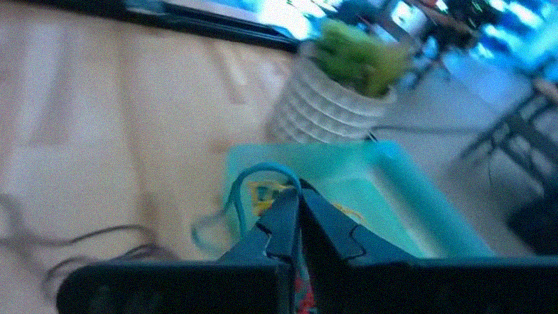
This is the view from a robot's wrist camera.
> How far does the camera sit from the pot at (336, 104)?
Estimated at 313 mm.
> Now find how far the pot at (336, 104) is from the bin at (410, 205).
Somewhere around 189 mm.
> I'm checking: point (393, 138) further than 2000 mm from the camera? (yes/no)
yes
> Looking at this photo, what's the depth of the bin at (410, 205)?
It's 391 mm away.
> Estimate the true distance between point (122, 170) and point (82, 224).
Best guess: 64 mm.
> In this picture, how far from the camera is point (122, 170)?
Its depth is about 276 mm.
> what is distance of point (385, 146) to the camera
The depth is 387 mm.
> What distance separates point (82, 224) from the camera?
About 228 mm from the camera.
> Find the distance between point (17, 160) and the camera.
Its depth is about 242 mm.
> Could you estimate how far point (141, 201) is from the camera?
The depth is 262 mm.
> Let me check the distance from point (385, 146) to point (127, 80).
Best guess: 353 mm.
